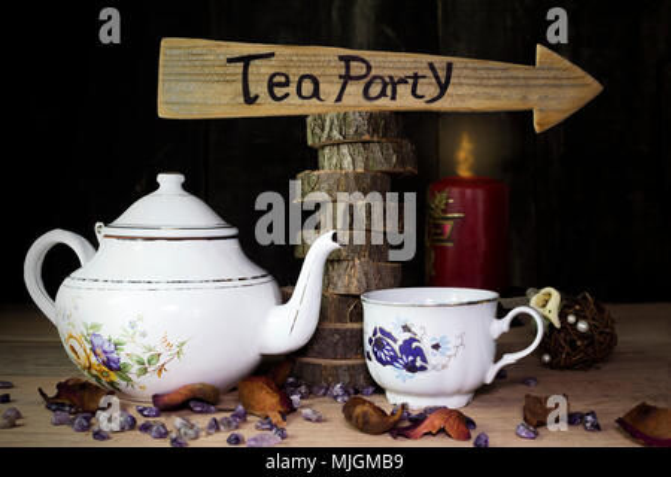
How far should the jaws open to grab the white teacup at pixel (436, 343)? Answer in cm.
Roughly 7.9 centimetres.
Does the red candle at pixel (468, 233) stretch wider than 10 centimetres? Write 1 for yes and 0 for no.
0
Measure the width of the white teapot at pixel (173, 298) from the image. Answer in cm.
20.3 centimetres wide.
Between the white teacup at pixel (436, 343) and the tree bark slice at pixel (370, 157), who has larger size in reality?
the white teacup
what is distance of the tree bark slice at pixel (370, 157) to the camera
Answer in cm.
It's 77.7 centimetres away.
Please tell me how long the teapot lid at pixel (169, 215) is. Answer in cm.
Maybe 9.1 centimetres.
